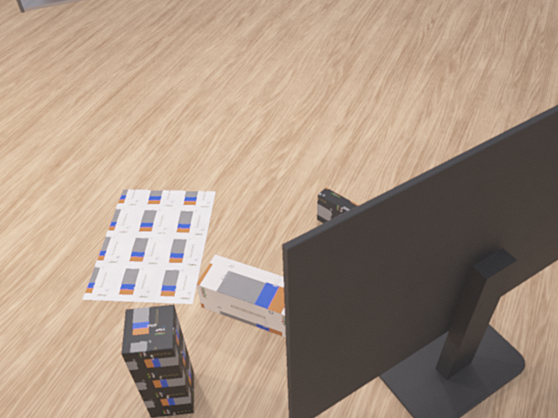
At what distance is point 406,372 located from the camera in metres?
0.90

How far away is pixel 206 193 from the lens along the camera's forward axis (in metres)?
1.22

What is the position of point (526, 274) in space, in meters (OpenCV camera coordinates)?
(0.386, 0.102, 0.869)

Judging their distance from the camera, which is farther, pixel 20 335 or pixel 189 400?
pixel 20 335

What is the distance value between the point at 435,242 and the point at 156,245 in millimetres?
661

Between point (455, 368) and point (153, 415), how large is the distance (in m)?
0.48

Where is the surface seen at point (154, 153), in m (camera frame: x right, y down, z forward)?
(-0.299, -0.133, 1.323)

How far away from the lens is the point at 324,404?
73.1 centimetres

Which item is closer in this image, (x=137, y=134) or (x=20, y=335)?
(x=20, y=335)

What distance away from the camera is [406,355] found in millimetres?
790

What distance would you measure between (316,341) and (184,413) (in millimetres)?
378

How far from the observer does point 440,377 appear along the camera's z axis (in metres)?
0.90

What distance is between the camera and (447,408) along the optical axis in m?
0.86

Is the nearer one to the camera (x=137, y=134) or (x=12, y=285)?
(x=12, y=285)

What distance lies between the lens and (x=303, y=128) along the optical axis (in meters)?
1.37

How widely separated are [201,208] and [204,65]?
572 mm

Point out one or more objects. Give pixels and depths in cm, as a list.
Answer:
- monitor (438, 270): 66.3 cm
- box (159, 360): 74.7 cm

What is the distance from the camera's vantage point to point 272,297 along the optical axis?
93.7 centimetres
